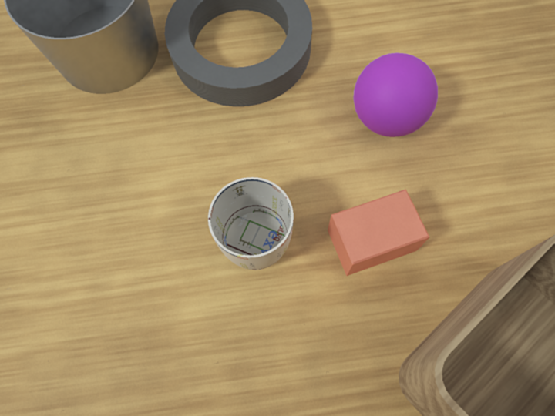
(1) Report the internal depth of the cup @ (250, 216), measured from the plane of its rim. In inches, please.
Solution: 1.8in
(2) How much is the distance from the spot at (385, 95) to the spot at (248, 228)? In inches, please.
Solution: 4.9in
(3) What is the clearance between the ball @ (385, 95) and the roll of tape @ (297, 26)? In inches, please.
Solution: 1.8in
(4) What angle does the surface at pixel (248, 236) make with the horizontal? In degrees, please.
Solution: 0°
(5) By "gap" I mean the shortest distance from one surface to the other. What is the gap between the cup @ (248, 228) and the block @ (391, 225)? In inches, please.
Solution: 1.0in
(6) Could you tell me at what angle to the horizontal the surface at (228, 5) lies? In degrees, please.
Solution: 90°
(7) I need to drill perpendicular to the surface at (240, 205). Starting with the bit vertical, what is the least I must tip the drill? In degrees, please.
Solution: 83°
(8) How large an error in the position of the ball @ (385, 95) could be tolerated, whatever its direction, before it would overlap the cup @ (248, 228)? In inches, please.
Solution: 3.3in
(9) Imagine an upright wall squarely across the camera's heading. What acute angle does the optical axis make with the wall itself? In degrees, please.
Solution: 21°
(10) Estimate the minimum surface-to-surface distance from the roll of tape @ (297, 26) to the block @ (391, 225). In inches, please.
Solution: 4.4in
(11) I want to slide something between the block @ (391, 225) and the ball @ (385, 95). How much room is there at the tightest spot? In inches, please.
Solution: 1.7in
